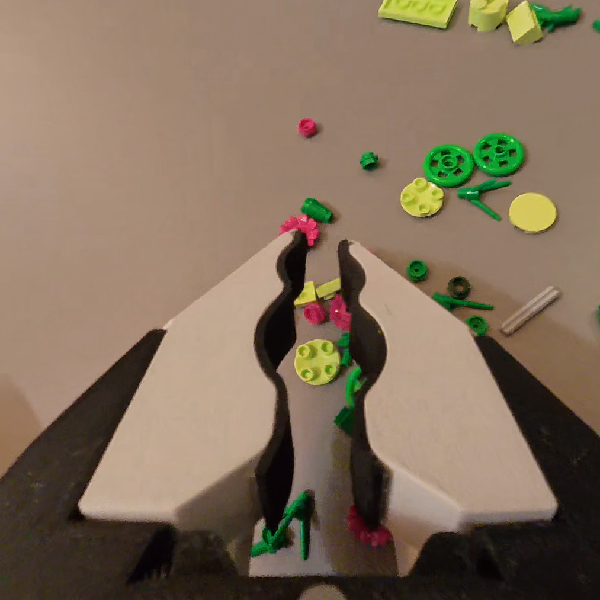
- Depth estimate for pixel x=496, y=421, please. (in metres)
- That's 0.075 metres.
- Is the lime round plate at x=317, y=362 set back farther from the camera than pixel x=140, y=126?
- No.
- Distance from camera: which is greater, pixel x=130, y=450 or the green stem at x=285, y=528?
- The green stem at x=285, y=528 is further away.
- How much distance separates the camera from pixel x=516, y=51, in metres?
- About 0.197 metres.
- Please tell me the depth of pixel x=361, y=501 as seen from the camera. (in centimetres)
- Approximately 8.1 centimetres.
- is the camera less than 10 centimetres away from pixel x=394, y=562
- No.
